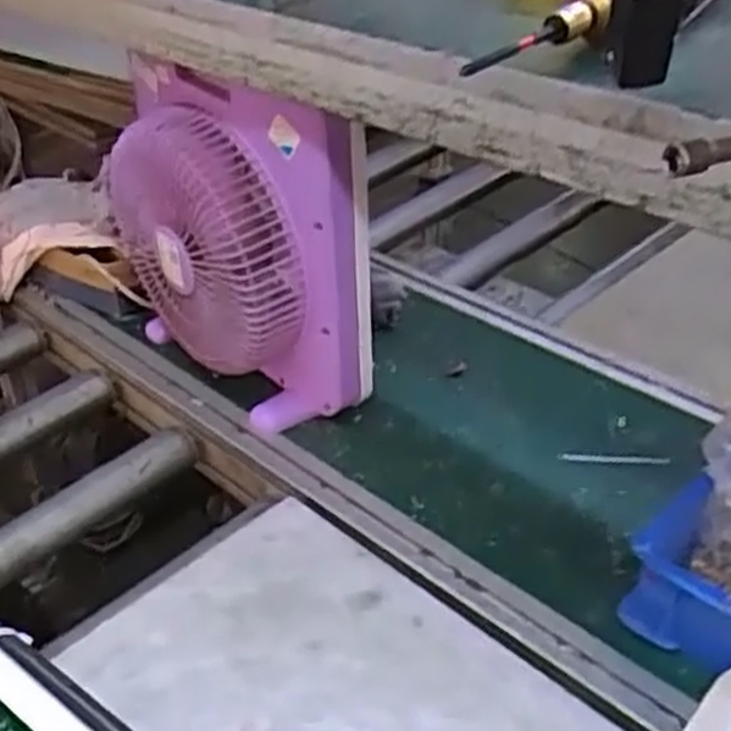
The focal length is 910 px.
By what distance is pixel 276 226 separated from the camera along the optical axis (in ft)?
2.629

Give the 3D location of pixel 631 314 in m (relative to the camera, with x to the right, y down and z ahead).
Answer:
(0.305, -0.056, 1.156)

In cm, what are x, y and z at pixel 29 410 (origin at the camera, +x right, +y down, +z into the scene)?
(-36.8, 4.9, 94.9)

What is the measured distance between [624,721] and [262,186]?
19.82 inches

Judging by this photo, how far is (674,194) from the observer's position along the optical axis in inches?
20.85

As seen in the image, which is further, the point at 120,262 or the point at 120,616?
the point at 120,262

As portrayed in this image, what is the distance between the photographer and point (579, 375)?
3.271ft

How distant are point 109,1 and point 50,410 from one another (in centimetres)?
42.8

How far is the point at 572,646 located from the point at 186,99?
567 millimetres

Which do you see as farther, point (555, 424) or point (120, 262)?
point (120, 262)

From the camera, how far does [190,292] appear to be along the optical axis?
88.5 cm

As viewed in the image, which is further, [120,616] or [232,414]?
[232,414]

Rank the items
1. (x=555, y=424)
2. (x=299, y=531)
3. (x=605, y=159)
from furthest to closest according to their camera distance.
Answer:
(x=555, y=424) > (x=299, y=531) > (x=605, y=159)

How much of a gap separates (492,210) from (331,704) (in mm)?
1052

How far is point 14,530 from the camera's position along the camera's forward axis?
0.810 metres

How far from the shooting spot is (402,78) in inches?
24.14

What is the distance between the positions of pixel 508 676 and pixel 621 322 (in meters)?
0.573

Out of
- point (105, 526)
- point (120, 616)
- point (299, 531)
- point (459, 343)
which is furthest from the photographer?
point (105, 526)

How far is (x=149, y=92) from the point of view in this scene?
2.876 ft

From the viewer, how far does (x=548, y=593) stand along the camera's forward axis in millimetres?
760

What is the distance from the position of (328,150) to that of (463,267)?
1.928 feet

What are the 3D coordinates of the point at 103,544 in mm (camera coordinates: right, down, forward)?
(-439, 301, 1455)

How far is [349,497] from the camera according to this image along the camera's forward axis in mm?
834
